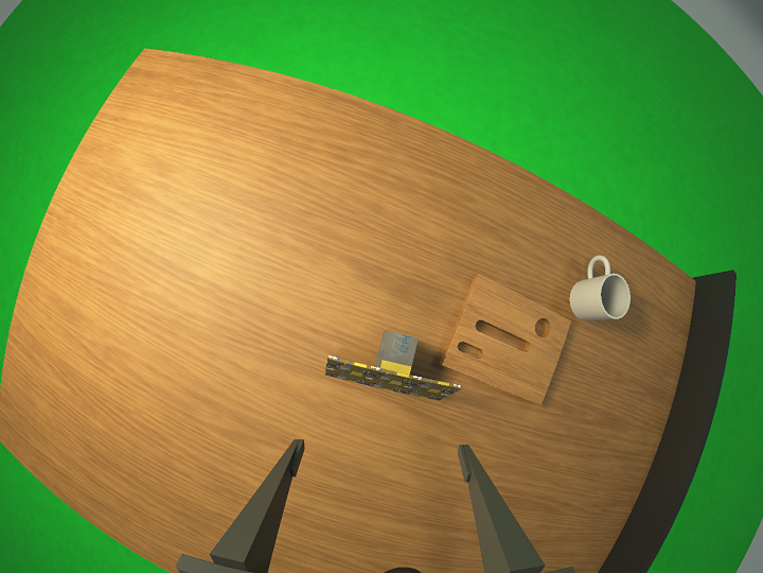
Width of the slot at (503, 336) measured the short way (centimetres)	1.8
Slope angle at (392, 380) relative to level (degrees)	68
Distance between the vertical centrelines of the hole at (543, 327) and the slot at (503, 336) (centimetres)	7.4
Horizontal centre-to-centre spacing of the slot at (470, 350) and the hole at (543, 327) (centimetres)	13.3
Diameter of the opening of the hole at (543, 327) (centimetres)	3.2
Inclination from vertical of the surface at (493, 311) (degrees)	90
